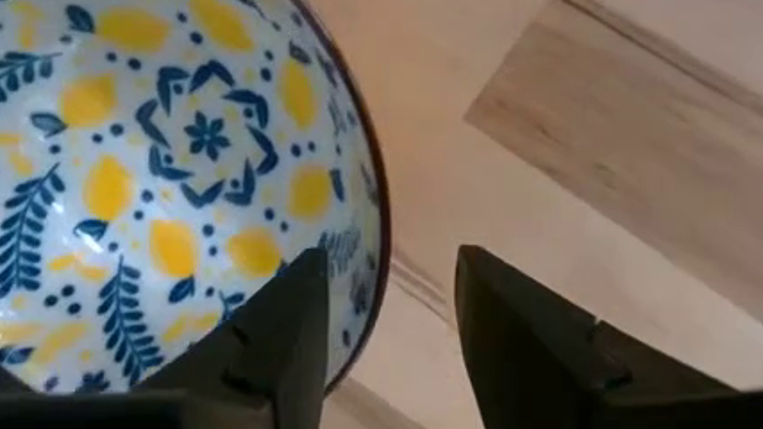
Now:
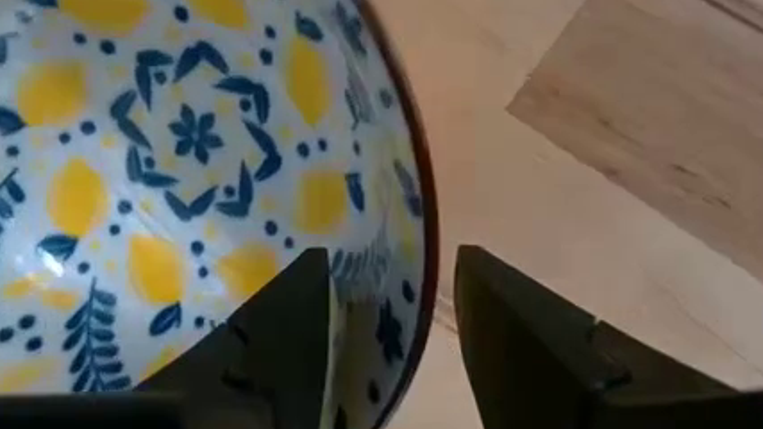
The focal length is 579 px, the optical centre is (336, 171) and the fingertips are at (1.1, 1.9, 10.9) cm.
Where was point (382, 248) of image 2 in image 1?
[355, 230]
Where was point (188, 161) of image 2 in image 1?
[201, 158]
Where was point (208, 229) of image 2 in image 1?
[217, 215]
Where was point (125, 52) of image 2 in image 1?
[149, 68]
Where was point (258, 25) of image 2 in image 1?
[259, 49]
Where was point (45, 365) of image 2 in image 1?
[83, 326]
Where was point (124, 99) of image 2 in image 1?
[147, 106]
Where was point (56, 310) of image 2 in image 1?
[91, 281]
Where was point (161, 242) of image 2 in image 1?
[178, 225]
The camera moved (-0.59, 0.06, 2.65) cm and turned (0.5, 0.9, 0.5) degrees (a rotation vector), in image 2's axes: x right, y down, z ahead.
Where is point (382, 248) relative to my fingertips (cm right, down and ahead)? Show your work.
Same point in image 1: (355, 230)
Lens distortion: small
With the camera's turn undone = (355, 230) rotated by (-0.5, -0.9, -0.5) degrees = (346, 235)
Parallax in x = 346 - 382 = -36 px
Pixels from centre = 346 - 336 = 10 px
Depth = (focal length * move right - pixels from centre * move ahead) / parallax = (579 * (-0.59) - 10 * 2.65) / (-36) = (-341.61 - 26.5) / (-36) = -368.11 / (-36) = 10.2 cm
Right of the camera = (x - centre x) * depth / focal length = (382 - 336) * 10.2 / 579 = 0.8 cm
Down from the camera = (y - centre y) * depth / focal length = (248 - 171) * 10.2 / 579 = 1.4 cm
Offset = (right, down, depth) - fingertips = (0.8, 1.4, 10.2) - (1.1, 1.9, 10.9) = (-0.3, -0.5, -0.7) cm
If I closed now, would that point be between the fingertips? yes
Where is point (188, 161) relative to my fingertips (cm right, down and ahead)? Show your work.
Same point in image 1: (201, 158)
Lens distortion: small
With the camera's turn undone = (201, 158) rotated by (-0.5, -0.9, -0.5) degrees = (191, 164)
Parallax in x = 191 - 188 = 3 px, too small to triangulate
Depth by eye: about 14.0 cm
Right of the camera = (x - centre x) * depth / focal length = (188 - 336) * 14.0 / 579 = -3.6 cm
Down from the camera = (y - centre y) * depth / focal length = (161 - 171) * 14.0 / 579 = -0.2 cm
Offset = (right, down, depth) - fingertips = (-3.6, -0.2, 14.0) - (1.1, 1.9, 10.9) = (-4.7, -2.1, 3.1) cm
If I closed now, would that point be between the fingertips? no
